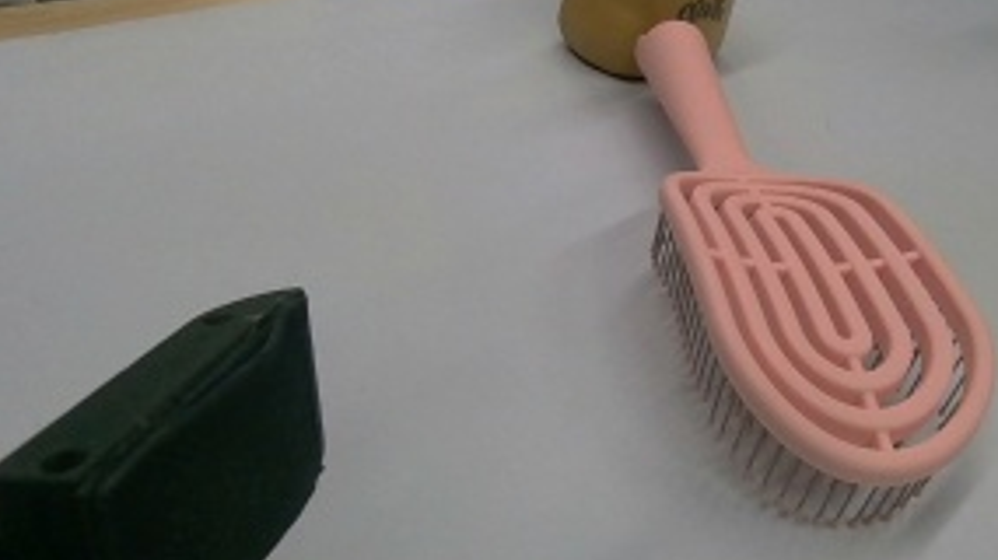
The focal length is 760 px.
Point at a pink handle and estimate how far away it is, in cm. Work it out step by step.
Position in the image: (674, 54)
Edge pixels: (669, 117), (719, 92)
Apparent size = sqrt((719 - 669)^2 + (117 - 92)^2) = 56 px
Physical size: about 2.2 cm
Distance = focal length * physical size / apparent size = 760 * 2.2 / 56 = 29.9 cm
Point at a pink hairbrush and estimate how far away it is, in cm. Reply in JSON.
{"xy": [831, 327], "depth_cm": 18.8}
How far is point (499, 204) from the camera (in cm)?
26.9
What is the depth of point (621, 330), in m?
0.226
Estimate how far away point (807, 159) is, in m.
0.318
